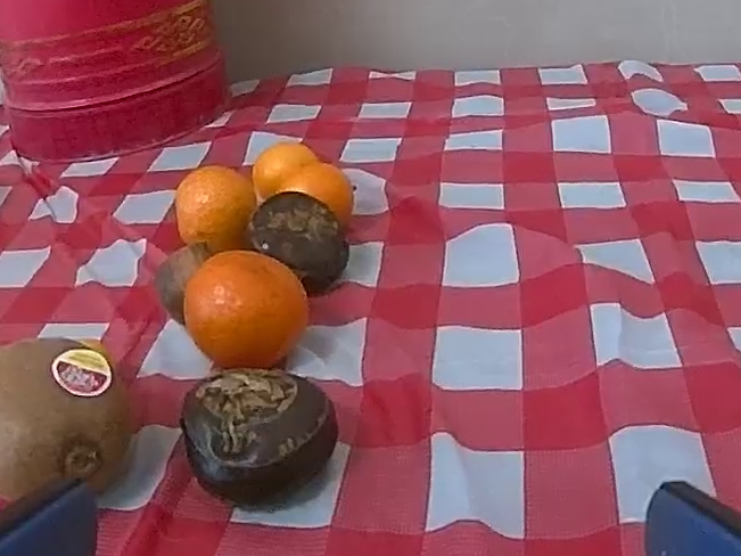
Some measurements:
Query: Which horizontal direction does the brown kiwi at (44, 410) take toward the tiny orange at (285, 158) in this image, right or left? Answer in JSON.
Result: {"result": "right"}
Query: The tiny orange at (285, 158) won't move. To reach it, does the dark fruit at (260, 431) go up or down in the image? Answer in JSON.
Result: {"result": "up"}
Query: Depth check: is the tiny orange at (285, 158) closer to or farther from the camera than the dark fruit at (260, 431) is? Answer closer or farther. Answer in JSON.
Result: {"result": "farther"}
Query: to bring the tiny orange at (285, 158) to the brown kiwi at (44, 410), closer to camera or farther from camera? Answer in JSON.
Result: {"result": "closer"}
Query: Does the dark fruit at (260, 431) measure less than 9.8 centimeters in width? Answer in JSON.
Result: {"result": true}
